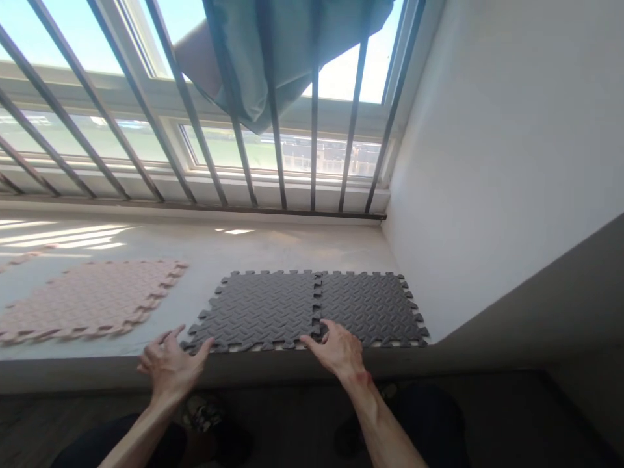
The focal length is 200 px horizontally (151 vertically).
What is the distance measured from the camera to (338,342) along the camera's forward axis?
1.302 ft

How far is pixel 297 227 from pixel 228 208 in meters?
0.311

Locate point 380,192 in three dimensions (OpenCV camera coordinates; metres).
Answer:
(0.317, -0.253, 0.885)

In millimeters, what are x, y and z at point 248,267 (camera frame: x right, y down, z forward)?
(-210, 152, 743)

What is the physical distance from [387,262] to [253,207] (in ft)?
2.144

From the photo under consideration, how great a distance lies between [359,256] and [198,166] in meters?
0.864

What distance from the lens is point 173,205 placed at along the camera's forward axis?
98.4cm

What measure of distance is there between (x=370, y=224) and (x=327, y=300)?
1.931ft

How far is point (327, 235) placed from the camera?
92.1 cm

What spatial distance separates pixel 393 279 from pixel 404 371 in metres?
0.442

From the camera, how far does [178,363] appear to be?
413 mm

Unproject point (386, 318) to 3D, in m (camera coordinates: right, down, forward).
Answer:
(0.204, 0.306, 0.517)

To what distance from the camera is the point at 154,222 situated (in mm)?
1105

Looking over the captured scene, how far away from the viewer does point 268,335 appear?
502 millimetres

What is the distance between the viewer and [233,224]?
3.458ft

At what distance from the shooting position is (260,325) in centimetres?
52.9

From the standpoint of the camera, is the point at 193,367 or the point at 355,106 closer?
the point at 193,367

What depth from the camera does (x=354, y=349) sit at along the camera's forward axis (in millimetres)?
388

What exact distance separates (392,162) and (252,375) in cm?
136.0
